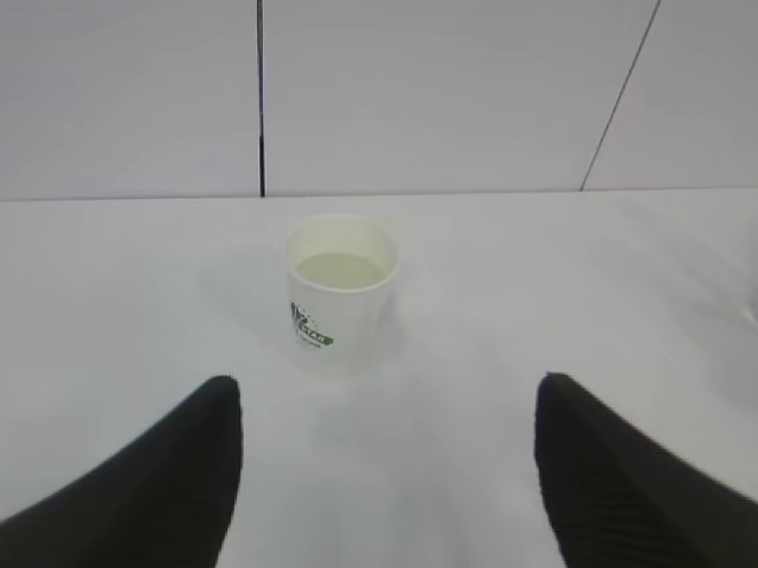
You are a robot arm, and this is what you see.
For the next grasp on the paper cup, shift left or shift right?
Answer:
left
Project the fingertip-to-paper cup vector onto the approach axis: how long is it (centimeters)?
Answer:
29.1 centimetres
